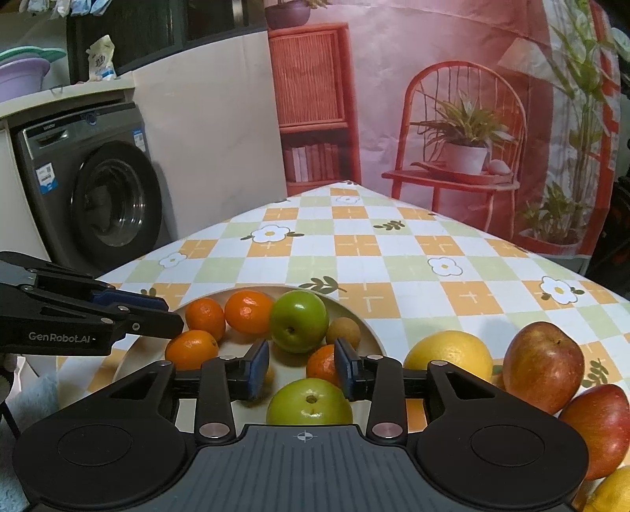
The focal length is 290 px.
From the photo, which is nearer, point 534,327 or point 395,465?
point 395,465

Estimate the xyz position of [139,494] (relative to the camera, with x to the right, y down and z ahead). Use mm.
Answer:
(-28, 37, 34)

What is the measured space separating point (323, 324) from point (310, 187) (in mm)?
667

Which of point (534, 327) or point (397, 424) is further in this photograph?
point (534, 327)

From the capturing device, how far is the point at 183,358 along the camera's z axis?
0.187 metres

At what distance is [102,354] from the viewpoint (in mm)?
121

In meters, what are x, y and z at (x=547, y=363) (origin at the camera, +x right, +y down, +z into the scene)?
(0.149, 0.053, 0.125)

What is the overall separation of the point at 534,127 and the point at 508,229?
35.9 centimetres

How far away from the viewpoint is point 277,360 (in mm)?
217

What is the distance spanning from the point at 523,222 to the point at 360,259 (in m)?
0.817

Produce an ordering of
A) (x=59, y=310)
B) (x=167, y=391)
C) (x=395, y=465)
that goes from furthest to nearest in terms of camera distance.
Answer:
1. (x=59, y=310)
2. (x=167, y=391)
3. (x=395, y=465)

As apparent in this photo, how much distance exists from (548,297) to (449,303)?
136 mm

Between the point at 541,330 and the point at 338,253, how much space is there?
0.249m

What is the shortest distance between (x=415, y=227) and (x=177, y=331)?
1.144ft

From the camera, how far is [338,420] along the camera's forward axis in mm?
136

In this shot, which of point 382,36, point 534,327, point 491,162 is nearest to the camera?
point 534,327

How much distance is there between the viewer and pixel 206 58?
0.852 metres

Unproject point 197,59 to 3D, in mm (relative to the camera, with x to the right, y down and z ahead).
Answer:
(-409, -839, 855)

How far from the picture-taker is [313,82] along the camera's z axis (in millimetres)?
641

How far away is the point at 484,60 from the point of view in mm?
520

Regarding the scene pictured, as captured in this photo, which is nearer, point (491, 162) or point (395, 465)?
point (395, 465)

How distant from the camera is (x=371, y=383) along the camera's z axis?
95mm

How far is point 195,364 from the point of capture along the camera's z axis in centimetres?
18.9
